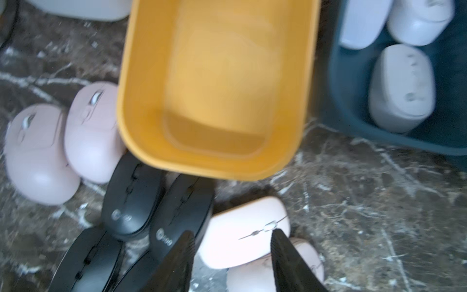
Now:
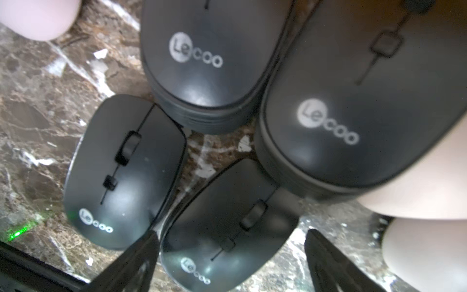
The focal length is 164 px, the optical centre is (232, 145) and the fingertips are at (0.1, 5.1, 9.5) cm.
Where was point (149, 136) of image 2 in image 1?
[102, 247]
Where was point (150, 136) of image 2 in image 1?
[103, 246]
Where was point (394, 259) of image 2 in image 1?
out of view
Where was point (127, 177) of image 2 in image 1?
[88, 270]
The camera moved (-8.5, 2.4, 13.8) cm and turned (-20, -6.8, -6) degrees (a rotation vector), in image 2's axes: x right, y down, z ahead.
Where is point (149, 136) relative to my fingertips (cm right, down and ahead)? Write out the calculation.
Match in image 1: (102, 247)
Lens distortion: small, but non-square pixels can throw off triangulation
Estimated depth ≈ 8.5 cm
Right of the camera = (x - centre x) × depth / focal length = (149 - 232) × 8.5 / 164 = -4.3 cm
Down from the camera = (y - centre y) × depth / focal length = (136 - 145) × 8.5 / 164 = -0.5 cm
From the fingertips = (right, down, depth) - fingertips = (-4.3, -0.5, 8.5) - (0.1, 5.1, 9.5) = (-4.4, -5.6, -1.0) cm
Between the fingers? no
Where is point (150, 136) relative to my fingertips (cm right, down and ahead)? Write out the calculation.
Match in image 1: (103, 246)
Lens distortion: small, but non-square pixels can throw off triangulation
Estimated depth ≈ 8.5 cm
Right of the camera = (x - centre x) × depth / focal length = (150 - 232) × 8.5 / 164 = -4.2 cm
Down from the camera = (y - centre y) × depth / focal length = (136 - 145) × 8.5 / 164 = -0.5 cm
From the fingertips = (right, down, depth) - fingertips = (-4.2, -0.5, 8.5) - (0.1, 5.1, 9.5) = (-4.3, -5.6, -1.0) cm
Between the fingers? no
